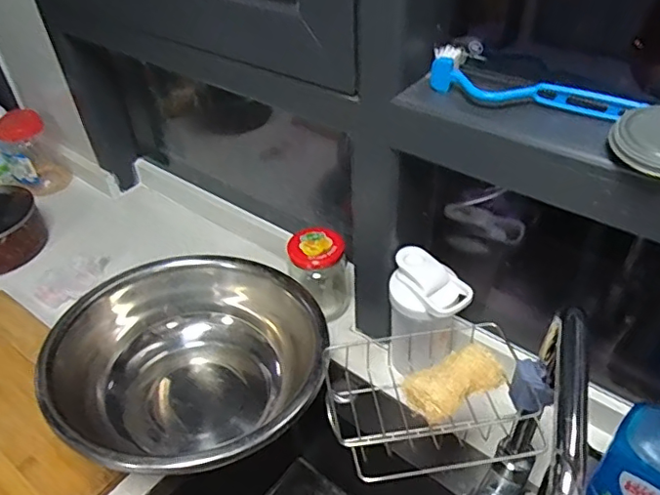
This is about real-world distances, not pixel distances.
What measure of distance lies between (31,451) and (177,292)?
0.27 m

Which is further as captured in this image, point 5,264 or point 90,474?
point 5,264

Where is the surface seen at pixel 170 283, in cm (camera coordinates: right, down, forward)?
(-23.2, 5.3, 78.9)

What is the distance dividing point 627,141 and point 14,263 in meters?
0.94

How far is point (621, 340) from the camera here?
0.78m

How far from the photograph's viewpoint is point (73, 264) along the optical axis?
35.27 inches

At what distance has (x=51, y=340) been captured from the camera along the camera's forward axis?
26.21 inches

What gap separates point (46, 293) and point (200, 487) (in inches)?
16.66

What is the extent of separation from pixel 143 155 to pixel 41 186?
9.03 inches

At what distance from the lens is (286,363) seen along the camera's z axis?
71.8cm

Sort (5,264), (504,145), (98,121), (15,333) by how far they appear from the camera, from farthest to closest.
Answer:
1. (98,121)
2. (5,264)
3. (15,333)
4. (504,145)

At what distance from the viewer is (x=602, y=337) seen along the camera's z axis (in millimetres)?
797

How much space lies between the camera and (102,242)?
1.05 metres

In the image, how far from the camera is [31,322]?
2.751 ft

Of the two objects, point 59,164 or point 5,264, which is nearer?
point 5,264

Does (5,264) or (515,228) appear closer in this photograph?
(515,228)

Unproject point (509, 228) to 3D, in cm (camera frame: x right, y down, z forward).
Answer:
(23.5, -2.3, 72.7)

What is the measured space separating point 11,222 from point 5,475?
453 mm

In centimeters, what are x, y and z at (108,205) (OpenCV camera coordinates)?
(-44.4, -8.2, 109.5)

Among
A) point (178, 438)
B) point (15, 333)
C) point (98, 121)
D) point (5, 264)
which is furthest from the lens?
point (98, 121)

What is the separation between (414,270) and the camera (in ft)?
2.20

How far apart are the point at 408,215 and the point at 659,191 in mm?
288

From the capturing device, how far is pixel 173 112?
4.238 ft
